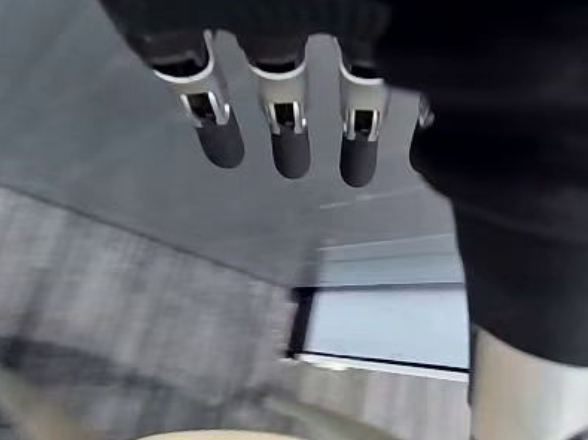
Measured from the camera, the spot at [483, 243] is 7 cm away.
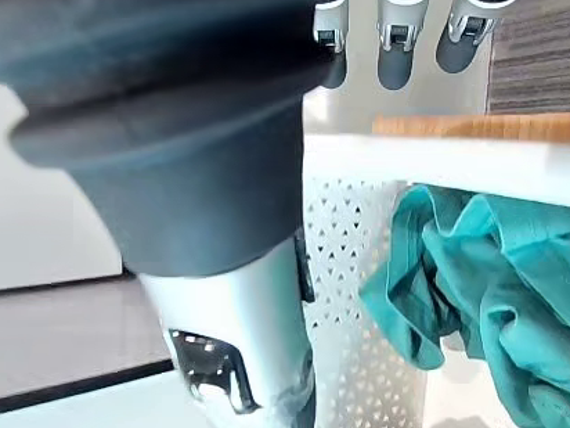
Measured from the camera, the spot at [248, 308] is 6 cm away.
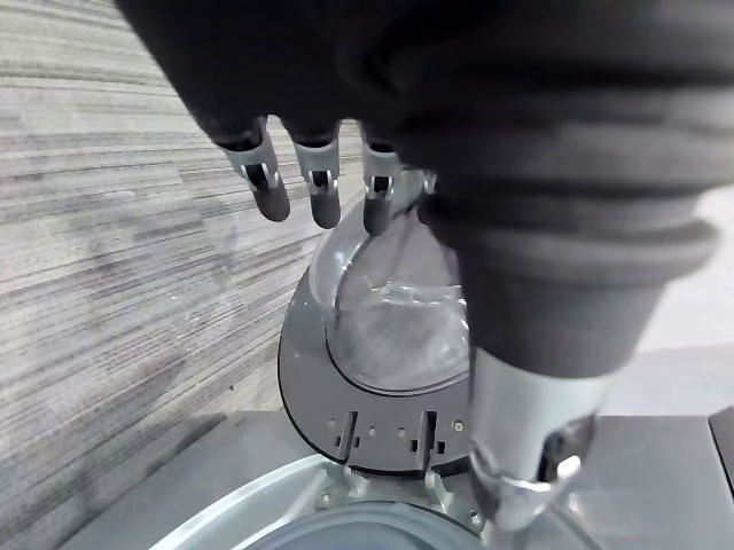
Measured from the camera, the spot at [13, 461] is 42 cm away.
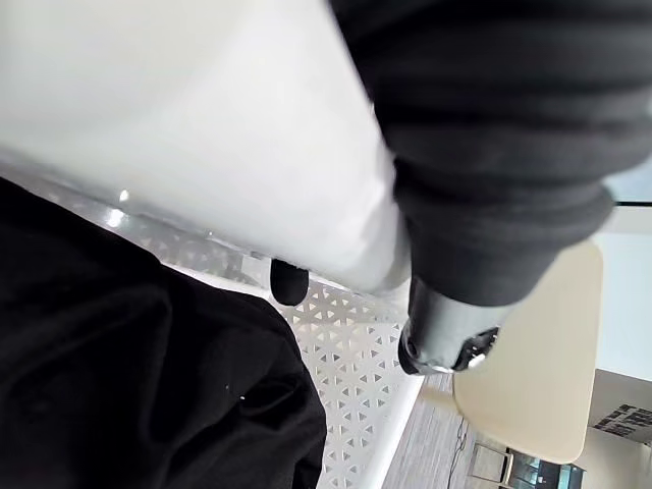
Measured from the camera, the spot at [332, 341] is 25 cm away.
